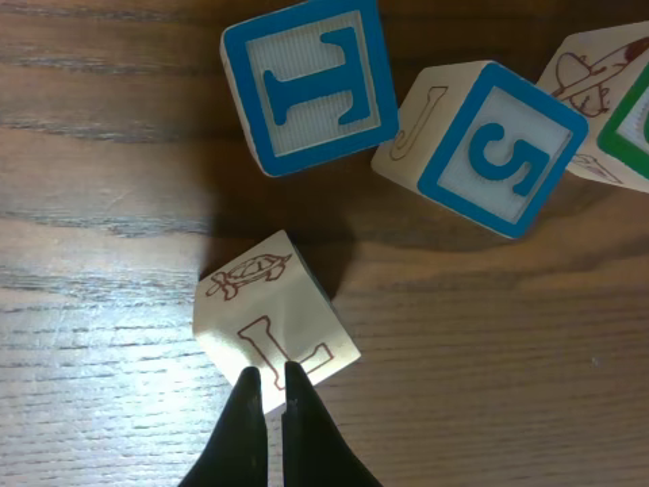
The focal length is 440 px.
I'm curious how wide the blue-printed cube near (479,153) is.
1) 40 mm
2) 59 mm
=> 1)
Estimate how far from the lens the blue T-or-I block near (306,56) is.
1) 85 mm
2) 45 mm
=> 1)
